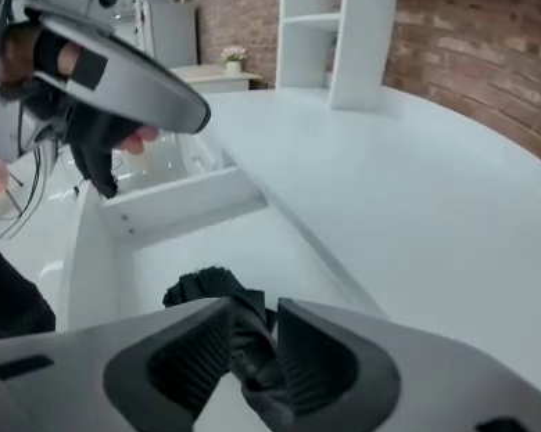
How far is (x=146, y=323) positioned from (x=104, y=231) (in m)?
0.289

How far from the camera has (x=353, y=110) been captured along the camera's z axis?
56.3cm

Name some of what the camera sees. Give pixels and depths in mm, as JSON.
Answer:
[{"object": "black umbrella", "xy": [211, 290], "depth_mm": 209}, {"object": "open white drawer", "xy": [175, 198], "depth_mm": 330}]

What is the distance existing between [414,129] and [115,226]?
0.727 m

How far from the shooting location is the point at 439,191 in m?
0.268

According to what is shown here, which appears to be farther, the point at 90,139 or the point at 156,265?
the point at 156,265

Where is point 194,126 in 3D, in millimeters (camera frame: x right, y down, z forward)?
(-42, -50, 106)

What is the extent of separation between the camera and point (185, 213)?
0.359 metres

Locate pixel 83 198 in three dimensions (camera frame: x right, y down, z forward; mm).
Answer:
(-242, -19, 213)

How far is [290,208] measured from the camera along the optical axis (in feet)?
0.738

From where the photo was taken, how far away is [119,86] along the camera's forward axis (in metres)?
0.072

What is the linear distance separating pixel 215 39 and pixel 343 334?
7.986ft

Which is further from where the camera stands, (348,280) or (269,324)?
(269,324)

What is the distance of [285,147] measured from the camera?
336 mm

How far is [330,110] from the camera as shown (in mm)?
534

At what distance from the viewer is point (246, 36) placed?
121.1 cm

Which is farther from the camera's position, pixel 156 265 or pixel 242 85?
pixel 242 85

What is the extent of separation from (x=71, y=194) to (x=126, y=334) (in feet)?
6.874
